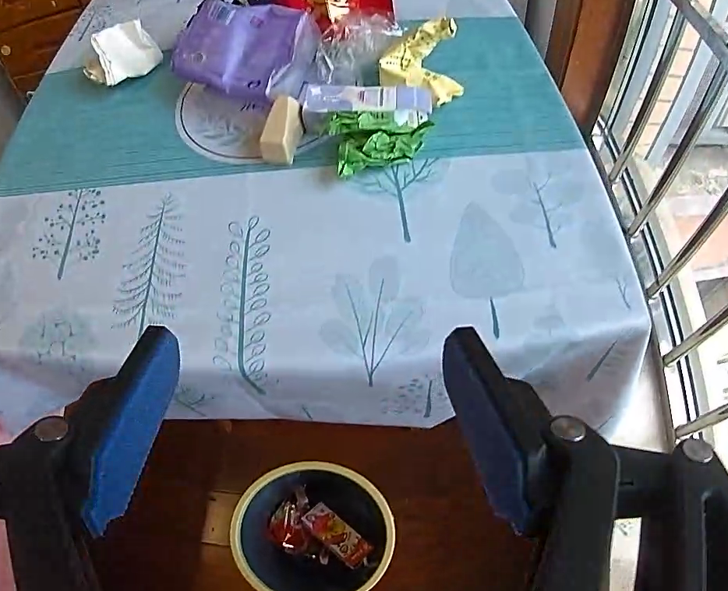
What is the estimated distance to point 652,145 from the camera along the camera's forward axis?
3.024 feet

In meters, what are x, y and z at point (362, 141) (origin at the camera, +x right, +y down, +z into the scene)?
(-0.001, -0.133, 0.401)

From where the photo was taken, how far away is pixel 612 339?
36.1 cm

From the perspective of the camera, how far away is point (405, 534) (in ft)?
2.94

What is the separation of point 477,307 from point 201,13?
1.349 feet

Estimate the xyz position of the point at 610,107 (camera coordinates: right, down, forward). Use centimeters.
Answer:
(49.2, -33.6, 79.6)

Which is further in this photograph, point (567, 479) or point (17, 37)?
point (17, 37)

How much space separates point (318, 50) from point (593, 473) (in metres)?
0.46

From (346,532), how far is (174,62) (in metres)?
0.81

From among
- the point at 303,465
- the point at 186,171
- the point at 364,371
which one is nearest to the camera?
the point at 364,371

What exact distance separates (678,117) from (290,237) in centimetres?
96.5

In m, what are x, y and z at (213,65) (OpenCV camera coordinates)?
(-0.149, -0.227, 0.422)

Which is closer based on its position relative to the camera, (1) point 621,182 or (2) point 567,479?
(2) point 567,479

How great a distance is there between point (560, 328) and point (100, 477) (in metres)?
0.34

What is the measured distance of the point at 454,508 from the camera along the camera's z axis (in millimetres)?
915

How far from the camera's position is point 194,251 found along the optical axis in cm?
39.6

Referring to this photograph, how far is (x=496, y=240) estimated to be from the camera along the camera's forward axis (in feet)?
1.26

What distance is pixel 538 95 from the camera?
1.492 ft

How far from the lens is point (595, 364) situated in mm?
403

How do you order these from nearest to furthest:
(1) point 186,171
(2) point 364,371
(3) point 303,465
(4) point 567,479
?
1. (4) point 567,479
2. (2) point 364,371
3. (1) point 186,171
4. (3) point 303,465

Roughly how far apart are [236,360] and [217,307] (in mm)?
48

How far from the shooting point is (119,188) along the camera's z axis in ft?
1.42

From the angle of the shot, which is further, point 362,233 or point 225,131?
point 225,131
